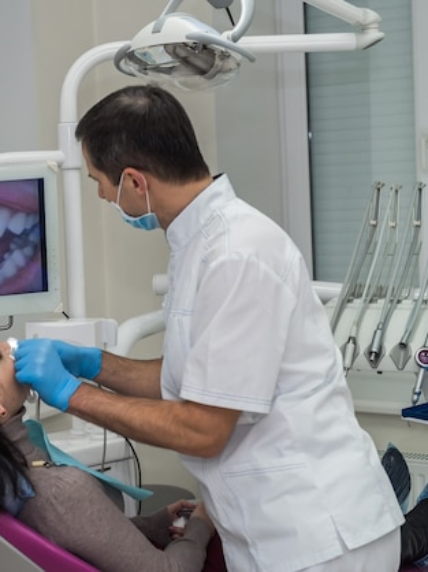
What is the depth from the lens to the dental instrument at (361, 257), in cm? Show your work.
Edges: (383, 182), (335, 334)
True size across the view ≈ 39.7 cm
Size in the image = √((383 − 335)² + (334 − 182)²) = 159 px
Focal length ≈ 1060 px
Distance = focal length × true size / size in the image = 1060 × 39.7 / 159 = 264.7 cm
